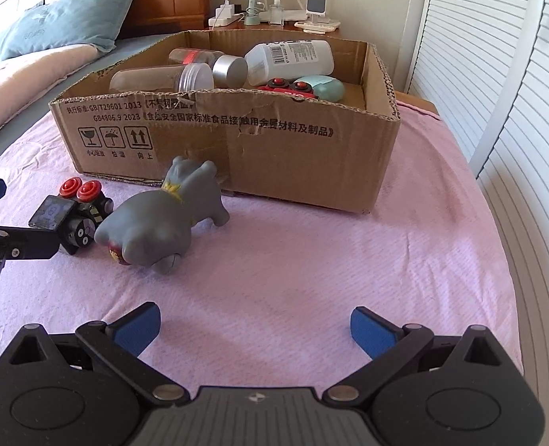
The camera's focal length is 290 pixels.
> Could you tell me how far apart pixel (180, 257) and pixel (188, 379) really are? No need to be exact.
7 centimeters
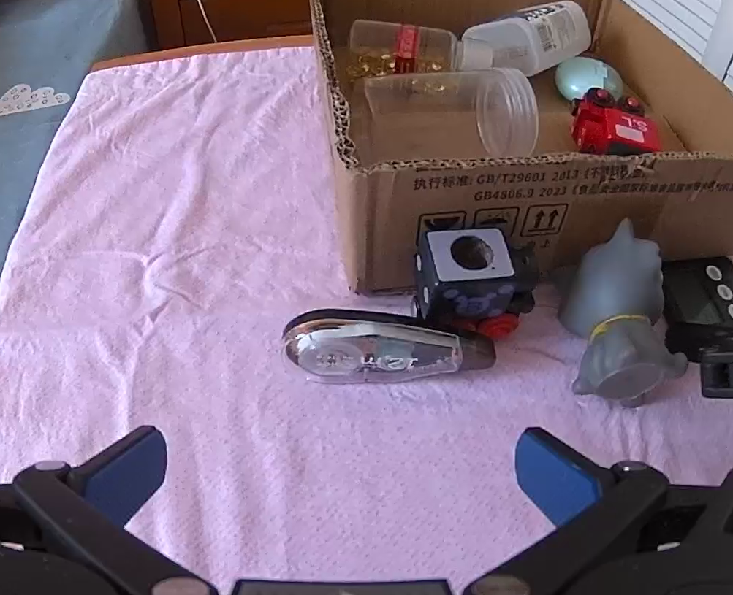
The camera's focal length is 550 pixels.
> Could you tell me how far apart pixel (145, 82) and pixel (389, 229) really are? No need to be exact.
28 centimeters
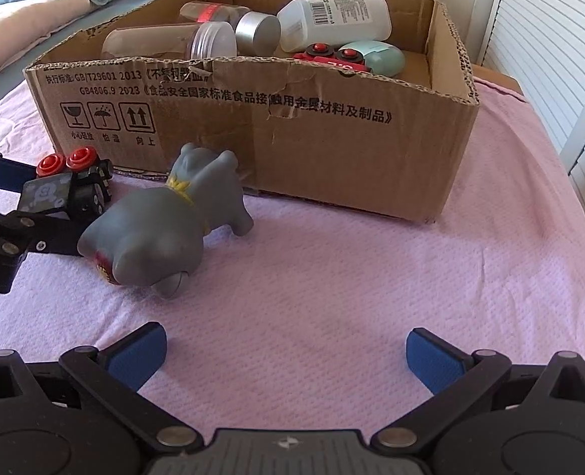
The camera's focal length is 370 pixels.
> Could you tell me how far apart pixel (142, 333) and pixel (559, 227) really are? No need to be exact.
23 centimeters
